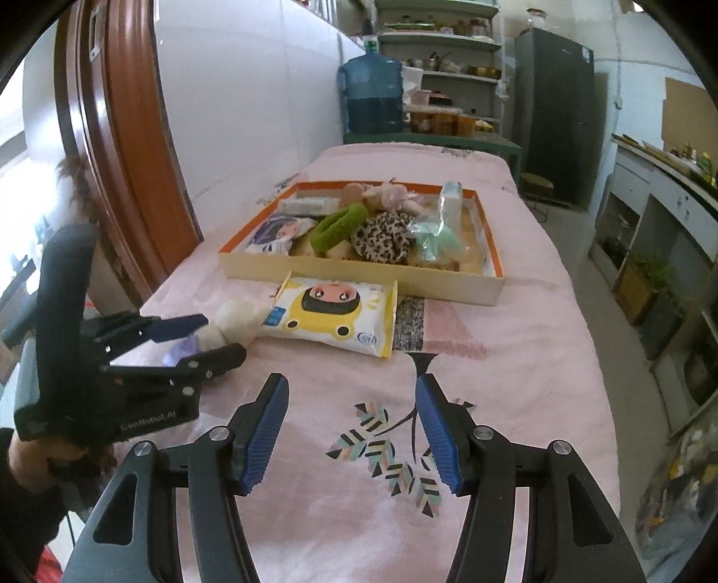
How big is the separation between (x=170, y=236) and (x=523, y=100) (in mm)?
2398

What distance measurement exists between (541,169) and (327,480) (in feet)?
7.83

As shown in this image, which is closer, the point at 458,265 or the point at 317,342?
the point at 317,342

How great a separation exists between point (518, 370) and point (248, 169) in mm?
565

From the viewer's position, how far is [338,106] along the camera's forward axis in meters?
0.95

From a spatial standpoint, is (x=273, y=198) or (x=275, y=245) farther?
(x=273, y=198)

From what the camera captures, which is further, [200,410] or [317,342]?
[317,342]

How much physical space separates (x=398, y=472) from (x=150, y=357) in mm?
247

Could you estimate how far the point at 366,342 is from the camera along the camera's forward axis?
20.8 cm

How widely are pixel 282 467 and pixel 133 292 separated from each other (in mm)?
475

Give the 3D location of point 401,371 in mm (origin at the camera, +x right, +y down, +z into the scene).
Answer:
(35, 48, 201)

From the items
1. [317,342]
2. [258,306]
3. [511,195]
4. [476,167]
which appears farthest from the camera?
[476,167]

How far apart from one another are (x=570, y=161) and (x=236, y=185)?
2.38 meters

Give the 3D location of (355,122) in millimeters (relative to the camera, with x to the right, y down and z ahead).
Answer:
(6, -852, 1074)

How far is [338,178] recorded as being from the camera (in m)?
0.54

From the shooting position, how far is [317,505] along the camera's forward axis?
0.13 m

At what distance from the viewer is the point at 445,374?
195 mm

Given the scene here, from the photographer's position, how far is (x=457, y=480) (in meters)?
0.06

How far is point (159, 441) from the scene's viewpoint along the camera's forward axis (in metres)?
0.16

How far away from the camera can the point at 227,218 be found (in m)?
0.45

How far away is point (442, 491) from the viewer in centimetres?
13.3

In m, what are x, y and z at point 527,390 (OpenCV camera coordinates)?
(0.132, 0.064, 0.175)

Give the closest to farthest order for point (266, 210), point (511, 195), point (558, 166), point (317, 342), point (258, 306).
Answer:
point (317, 342) < point (258, 306) < point (266, 210) < point (511, 195) < point (558, 166)
